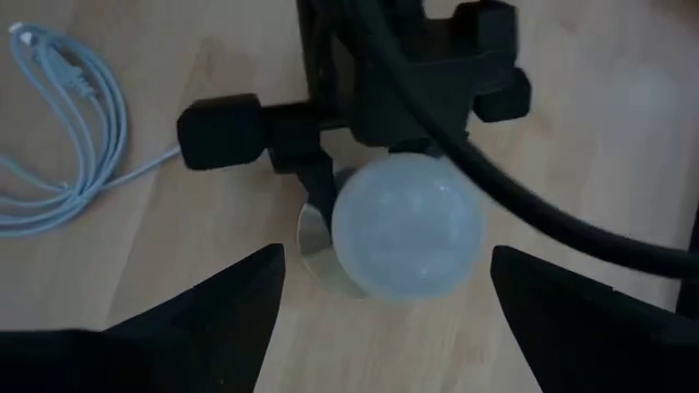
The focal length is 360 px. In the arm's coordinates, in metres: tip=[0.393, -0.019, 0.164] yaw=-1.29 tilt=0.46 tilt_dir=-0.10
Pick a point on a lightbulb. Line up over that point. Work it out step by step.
Lightbulb: at (405, 238)
Going straight down, the gripper lands at: (365, 251)
Gap right in the image ≈ 0.015 m
Gap up in the image ≈ 0.005 m
Image right, in the arm's axes = (cos(yaw), sin(yaw)) = (cos(-1.29), sin(-1.29)) = (0.277, -0.961)
Image up, in the arm's axes = (-sin(yaw), cos(yaw)) = (0.961, 0.277)
Move = gap right × image right + gap up × image up = 0.015 × (0.277, -0.961) + 0.005 × (0.961, 0.277) = (0.009, -0.013) m
New position = tip + move = (0.393, -0.019) + (0.009, -0.013) = (0.402, -0.032) m
Distance to move = √(0.009² + (-0.013)²) = 0.016 m
Lined up to begin with (within 0.02 m)? 0.016 < 0.02, so yes
